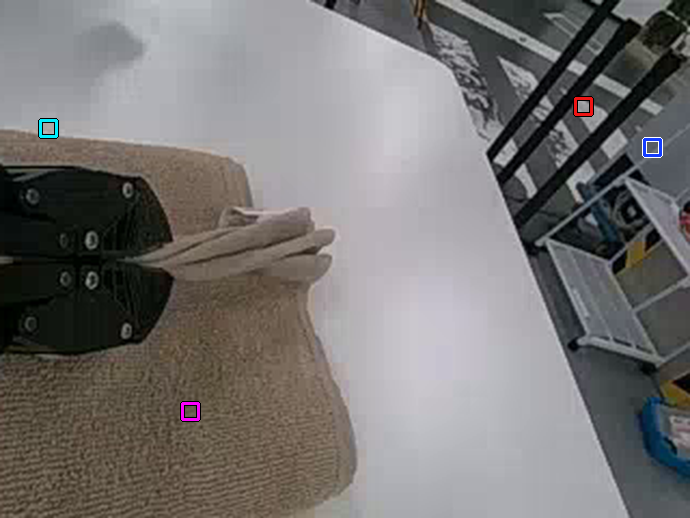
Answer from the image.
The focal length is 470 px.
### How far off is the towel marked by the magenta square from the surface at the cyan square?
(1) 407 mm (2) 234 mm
2

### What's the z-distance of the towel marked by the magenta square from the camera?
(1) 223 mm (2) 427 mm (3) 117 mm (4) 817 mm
1

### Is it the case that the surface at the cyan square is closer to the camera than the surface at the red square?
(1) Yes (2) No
1

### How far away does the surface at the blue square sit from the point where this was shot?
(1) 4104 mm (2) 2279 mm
2

